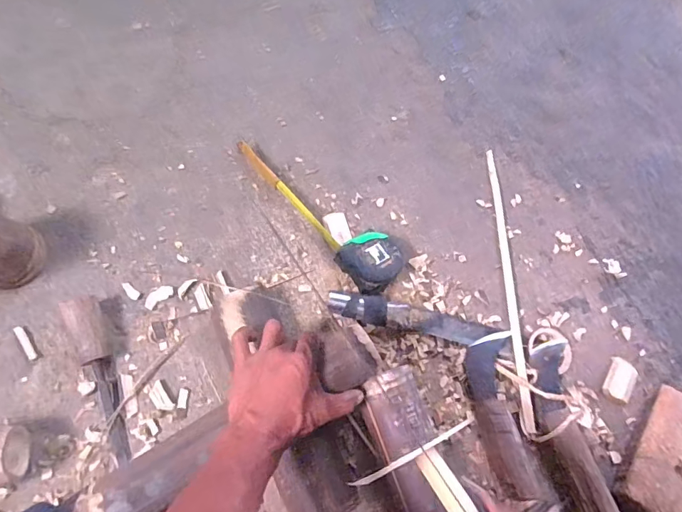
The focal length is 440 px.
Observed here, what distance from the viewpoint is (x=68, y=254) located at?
599 mm

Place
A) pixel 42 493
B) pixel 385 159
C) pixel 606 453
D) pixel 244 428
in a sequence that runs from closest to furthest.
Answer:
pixel 244 428, pixel 42 493, pixel 606 453, pixel 385 159

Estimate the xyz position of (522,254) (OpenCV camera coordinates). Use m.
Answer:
(0.273, -0.003, 0.663)

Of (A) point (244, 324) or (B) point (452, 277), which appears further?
(B) point (452, 277)

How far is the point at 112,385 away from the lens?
54.9 cm

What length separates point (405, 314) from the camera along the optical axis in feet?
1.96

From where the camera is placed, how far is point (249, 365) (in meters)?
0.47

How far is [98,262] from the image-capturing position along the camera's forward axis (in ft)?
1.98

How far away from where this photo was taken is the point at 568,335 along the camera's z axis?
0.62 m

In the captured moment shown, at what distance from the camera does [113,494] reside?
0.44 meters

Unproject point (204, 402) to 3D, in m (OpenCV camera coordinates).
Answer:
(-0.172, 0.184, 0.552)

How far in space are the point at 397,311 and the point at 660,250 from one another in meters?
0.43

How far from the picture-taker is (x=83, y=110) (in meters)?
0.68

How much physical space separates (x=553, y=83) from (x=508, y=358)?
505mm

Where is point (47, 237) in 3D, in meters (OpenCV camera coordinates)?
(-0.401, -0.025, 0.601)

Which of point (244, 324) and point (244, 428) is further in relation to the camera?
point (244, 324)

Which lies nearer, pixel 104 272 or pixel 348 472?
pixel 348 472

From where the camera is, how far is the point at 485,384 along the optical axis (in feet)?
1.89

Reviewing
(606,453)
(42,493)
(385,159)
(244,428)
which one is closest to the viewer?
(244,428)

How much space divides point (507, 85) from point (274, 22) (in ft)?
1.38

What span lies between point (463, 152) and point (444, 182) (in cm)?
6.6

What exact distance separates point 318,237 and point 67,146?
401mm

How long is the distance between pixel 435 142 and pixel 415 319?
1.007 ft
